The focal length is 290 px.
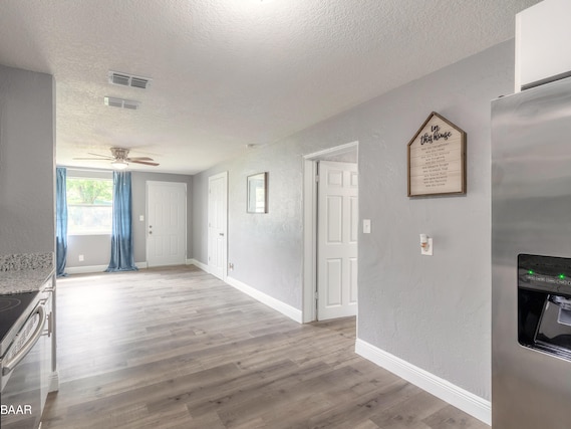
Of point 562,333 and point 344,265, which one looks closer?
point 562,333

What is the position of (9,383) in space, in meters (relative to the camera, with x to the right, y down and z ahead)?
(-1.04, 0.63, 1.05)

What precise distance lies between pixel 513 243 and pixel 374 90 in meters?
1.84

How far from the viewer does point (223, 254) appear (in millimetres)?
5770

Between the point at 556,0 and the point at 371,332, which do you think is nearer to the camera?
the point at 556,0

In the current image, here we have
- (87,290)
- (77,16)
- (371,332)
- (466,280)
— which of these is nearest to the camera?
(77,16)

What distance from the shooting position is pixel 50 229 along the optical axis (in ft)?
7.02

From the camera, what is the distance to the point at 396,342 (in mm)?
2503

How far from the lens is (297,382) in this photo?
92.3 inches

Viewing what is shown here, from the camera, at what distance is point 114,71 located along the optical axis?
208 centimetres

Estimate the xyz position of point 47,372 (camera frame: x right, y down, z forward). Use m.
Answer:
(-1.56, 1.04, 1.85)

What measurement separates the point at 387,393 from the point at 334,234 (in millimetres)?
1886

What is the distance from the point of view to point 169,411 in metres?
1.94

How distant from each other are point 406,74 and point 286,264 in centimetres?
253

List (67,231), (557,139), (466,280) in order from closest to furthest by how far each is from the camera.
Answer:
(557,139), (466,280), (67,231)

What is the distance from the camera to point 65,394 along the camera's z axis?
6.84ft

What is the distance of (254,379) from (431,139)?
2.33 meters

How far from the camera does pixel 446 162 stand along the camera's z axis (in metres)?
2.12

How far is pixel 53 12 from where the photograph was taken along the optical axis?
4.80 ft

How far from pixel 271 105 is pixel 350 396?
2.55m

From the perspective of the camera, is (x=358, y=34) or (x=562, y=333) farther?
(x=358, y=34)

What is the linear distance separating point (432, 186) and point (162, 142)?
3557 millimetres

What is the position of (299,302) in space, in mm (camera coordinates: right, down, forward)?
(167, 1092, 3616)
